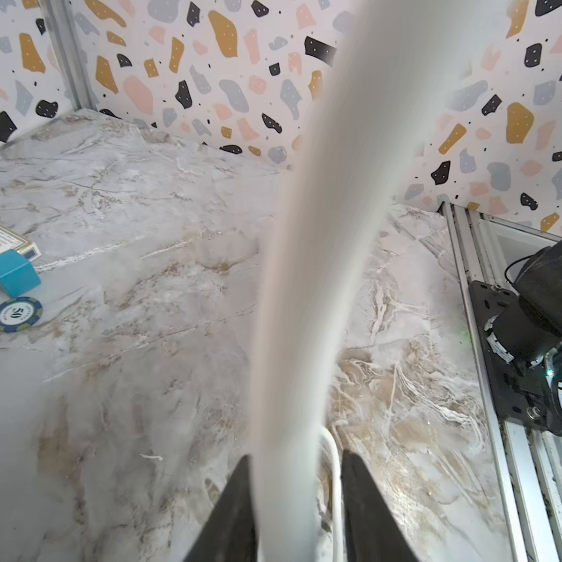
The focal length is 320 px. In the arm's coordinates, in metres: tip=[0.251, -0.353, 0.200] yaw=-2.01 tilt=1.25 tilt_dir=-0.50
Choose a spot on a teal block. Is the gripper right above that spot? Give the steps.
Teal block: pixel (11, 270)
Going straight down, the gripper lands at: (304, 470)
Gap right in the picture ≈ -0.260 m
Gap up in the picture ≈ 0.198 m
Picture right, in the arm's axes = (cos(yaw), sin(yaw)) = (cos(-2.01), sin(-2.01)) = (-0.425, -0.905)
Picture up, in the arm's axes = (-sin(yaw), cos(yaw)) = (0.905, -0.425)
Move = gap right × picture right + gap up × picture up = -0.260 × (-0.425, -0.905) + 0.198 × (0.905, -0.425) = (0.290, 0.151) m
Goal = tip + move = (0.251, -0.353) + (0.290, 0.151) = (0.541, -0.202) m
Distance to move = √(0.290² + 0.151²) = 0.327 m
Lined up (within 0.02 m)? 0.327 ≥ 0.02, so no
